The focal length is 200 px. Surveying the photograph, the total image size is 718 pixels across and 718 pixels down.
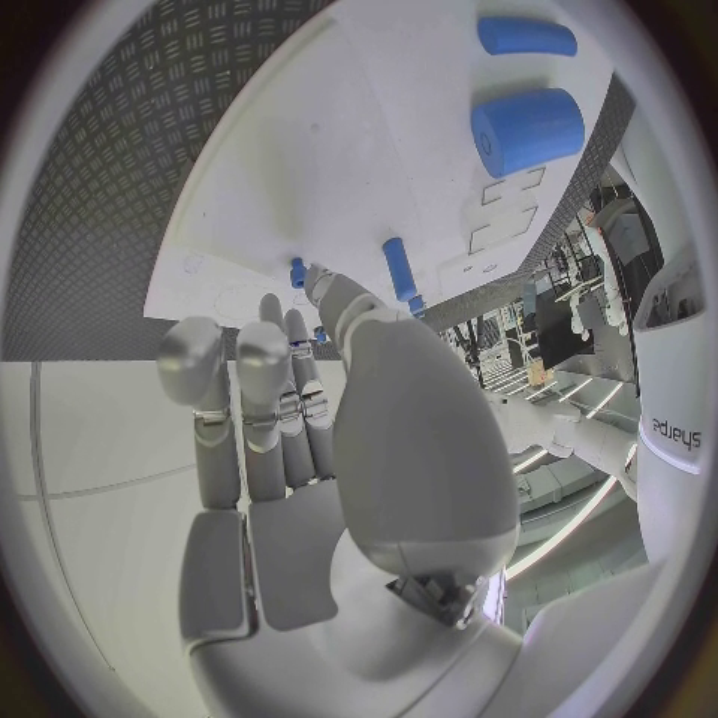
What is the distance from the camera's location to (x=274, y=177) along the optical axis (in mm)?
85

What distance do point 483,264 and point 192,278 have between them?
1.082 feet

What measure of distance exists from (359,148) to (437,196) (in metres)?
0.07

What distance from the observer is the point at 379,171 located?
0.328ft

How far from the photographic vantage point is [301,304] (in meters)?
0.23

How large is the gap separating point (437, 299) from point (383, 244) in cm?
20.6

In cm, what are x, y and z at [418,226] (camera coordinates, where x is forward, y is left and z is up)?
(15.2, -5.6, 8.9)

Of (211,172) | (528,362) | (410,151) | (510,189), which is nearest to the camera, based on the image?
(211,172)

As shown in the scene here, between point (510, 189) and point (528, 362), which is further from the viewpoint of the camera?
point (528, 362)

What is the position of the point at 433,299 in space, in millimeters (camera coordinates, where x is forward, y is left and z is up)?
(326, -140, 80)

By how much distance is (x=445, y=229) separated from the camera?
0.519 ft

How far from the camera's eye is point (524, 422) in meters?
0.32

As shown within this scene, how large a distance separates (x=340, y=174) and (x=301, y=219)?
0.04 m

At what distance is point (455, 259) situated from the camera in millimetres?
209

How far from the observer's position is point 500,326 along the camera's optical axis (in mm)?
2193

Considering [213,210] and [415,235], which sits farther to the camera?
[415,235]

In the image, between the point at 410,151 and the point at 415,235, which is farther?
the point at 415,235

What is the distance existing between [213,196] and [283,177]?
39 mm

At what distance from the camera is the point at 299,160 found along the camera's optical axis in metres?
0.08

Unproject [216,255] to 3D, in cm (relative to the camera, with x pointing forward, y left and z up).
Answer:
(11.8, 9.6, 5.9)

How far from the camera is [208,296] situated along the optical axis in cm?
15.7

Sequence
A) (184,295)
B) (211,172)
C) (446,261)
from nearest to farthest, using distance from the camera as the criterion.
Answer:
(211,172) < (184,295) < (446,261)

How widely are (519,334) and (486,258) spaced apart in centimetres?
347.9
